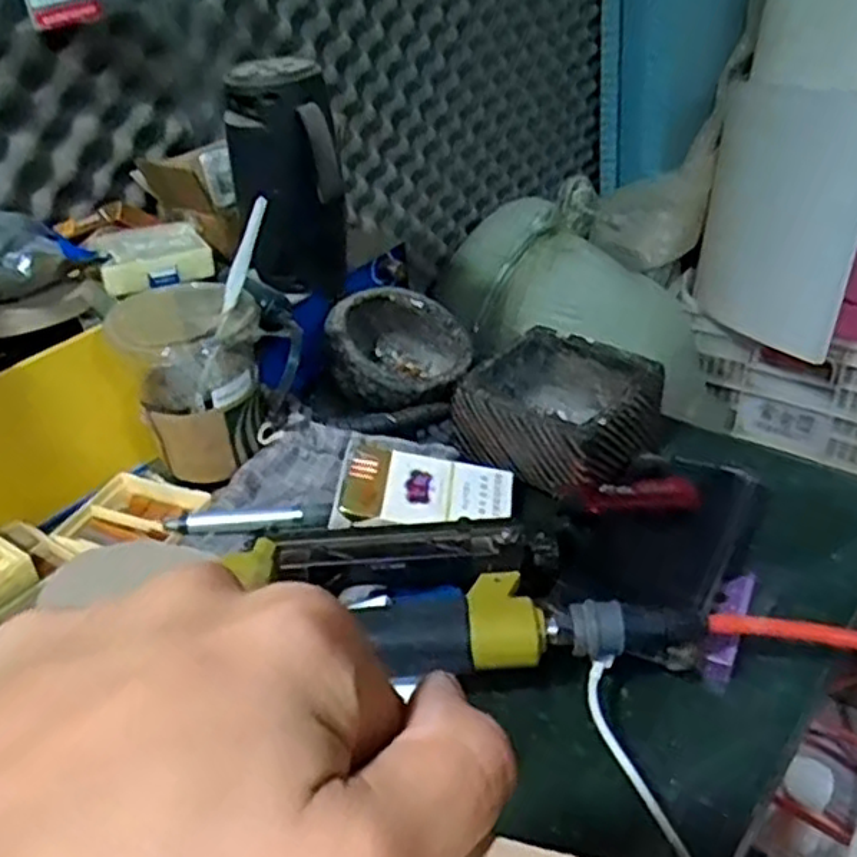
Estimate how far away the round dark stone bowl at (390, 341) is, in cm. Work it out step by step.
Endpoints: (327, 348), (473, 348)
True size ≈ 10.8 cm
Size in the image = 473 - 327 = 146 px
Focal length ≈ 840 px
Depth = focal length · true size / size in the image = 840 · 10.8 / 146 = 62.1 cm
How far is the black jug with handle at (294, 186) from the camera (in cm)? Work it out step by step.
Endpoints: (268, 58), (306, 293)
True size ≈ 16.6 cm
Size in the image = √((306 - 268)² + (293 - 58)²) = 238 px
Depth = focal length · true size / size in the image = 840 · 16.6 / 238 = 58.6 cm
